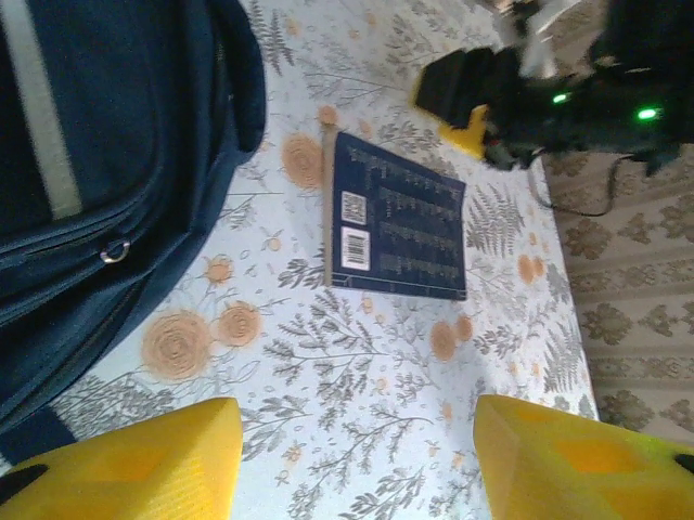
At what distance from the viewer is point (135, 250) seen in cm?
19.0

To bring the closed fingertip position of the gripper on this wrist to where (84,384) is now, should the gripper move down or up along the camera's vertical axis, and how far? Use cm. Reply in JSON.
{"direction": "down", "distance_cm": 3.0}

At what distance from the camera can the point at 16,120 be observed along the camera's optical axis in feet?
0.444

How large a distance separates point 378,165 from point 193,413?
0.327 meters

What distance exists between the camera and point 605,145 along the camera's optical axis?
0.989 ft

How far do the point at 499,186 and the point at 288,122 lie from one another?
1.085ft

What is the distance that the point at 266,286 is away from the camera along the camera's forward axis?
0.981 feet

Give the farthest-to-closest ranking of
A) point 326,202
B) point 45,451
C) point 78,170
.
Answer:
1. point 326,202
2. point 45,451
3. point 78,170

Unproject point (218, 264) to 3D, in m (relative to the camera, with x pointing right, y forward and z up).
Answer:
(-0.087, 0.278, -0.003)

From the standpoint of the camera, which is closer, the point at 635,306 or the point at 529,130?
the point at 529,130

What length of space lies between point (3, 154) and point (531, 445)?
16.7 cm

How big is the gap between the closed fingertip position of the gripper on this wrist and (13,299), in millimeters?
135

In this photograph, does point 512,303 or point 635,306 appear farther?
point 635,306

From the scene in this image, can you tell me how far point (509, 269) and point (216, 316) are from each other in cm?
39.4

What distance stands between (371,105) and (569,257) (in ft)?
1.580

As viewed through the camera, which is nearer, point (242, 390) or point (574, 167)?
point (242, 390)

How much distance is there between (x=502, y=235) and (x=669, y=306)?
30.2cm

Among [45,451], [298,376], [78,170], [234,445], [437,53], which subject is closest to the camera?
[234,445]

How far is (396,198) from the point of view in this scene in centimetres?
39.2

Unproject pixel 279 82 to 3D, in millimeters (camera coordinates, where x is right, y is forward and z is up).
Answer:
(-58, 340, 144)

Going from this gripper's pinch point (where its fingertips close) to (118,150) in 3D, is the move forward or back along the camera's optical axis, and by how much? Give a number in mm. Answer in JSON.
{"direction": "forward", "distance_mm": 70}

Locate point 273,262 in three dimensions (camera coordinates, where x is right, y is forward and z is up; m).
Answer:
(-0.056, 0.307, -0.001)

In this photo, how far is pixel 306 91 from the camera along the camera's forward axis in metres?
0.358

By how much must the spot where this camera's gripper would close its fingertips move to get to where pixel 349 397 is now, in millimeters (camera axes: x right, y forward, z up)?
(-3, 237, -73)

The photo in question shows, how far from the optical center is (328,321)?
1.084ft

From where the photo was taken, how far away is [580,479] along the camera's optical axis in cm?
5.9

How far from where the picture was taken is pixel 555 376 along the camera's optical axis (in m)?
0.572
